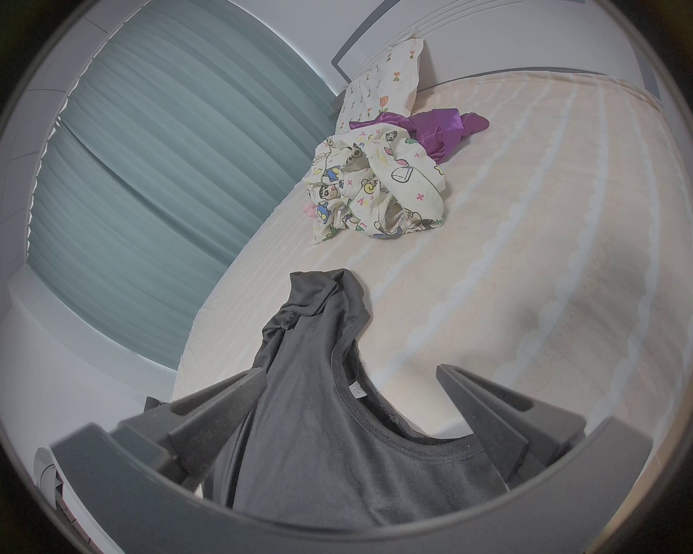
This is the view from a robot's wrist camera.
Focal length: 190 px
Is the surface at 279,281 nearer to the point the photo was taken from than the surface at 188,212? Yes or no?
Yes
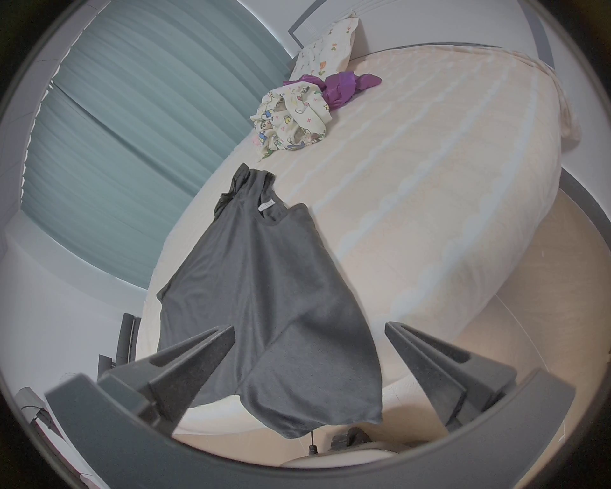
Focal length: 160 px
Is the surface at 224,171 nearer to the point the photo was taken from than the surface at 292,363? Yes or no?
No
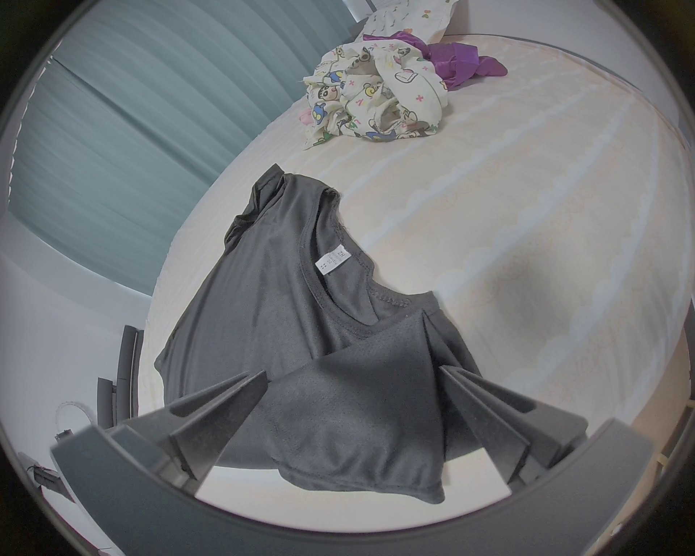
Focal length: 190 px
Is the surface at 387,205 nearer to the point the photo was taken from than the surface at 452,219? Yes or no?
No
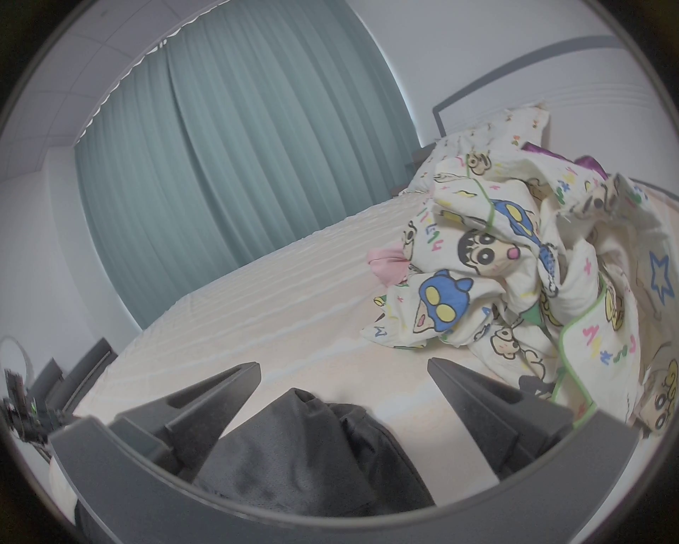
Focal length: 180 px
Is the surface at 458,383 nearer to the point the photo was taken from than the surface at 229,305? Yes or no?
Yes
